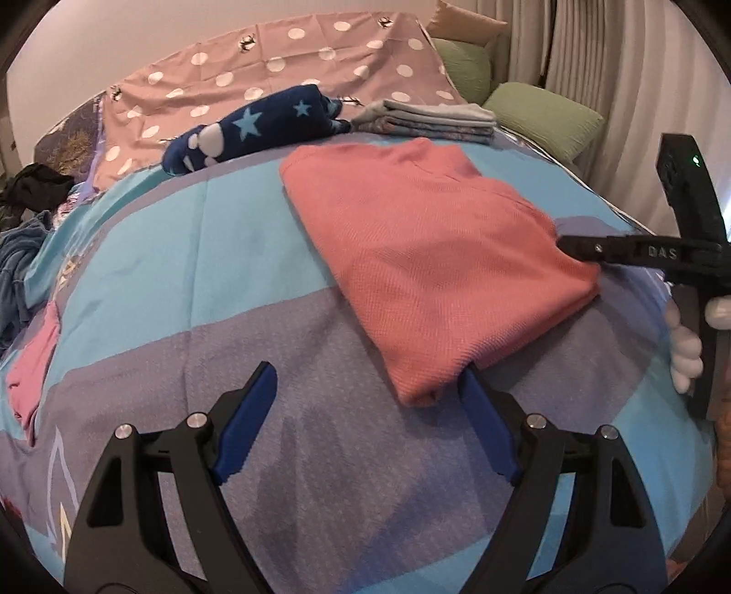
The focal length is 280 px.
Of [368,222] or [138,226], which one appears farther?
[138,226]

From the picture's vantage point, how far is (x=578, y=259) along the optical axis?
0.547ft

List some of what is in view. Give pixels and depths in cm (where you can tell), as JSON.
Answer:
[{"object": "pink dotted pillow", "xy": [274, 69], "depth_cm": 76.9}, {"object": "pink garment", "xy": [32, 366]}, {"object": "coral knit garment", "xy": [425, 247], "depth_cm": 15.8}]

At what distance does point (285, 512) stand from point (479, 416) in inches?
3.50

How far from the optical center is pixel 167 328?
6.07 inches

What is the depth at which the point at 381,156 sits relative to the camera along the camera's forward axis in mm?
273

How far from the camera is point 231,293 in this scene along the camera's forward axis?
17.7 cm

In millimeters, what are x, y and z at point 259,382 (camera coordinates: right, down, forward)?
(-39, 34, 96)

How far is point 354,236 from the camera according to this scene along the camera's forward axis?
162mm

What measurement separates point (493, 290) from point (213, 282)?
187 millimetres

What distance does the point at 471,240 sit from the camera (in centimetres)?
16.9

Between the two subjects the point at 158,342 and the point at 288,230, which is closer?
the point at 158,342

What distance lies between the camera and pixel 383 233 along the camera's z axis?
16.5cm

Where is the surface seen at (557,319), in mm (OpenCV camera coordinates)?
(121, 18, 147)

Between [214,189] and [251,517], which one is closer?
[251,517]

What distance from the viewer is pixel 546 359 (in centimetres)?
13.6

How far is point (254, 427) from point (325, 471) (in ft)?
0.134

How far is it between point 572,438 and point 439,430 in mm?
64
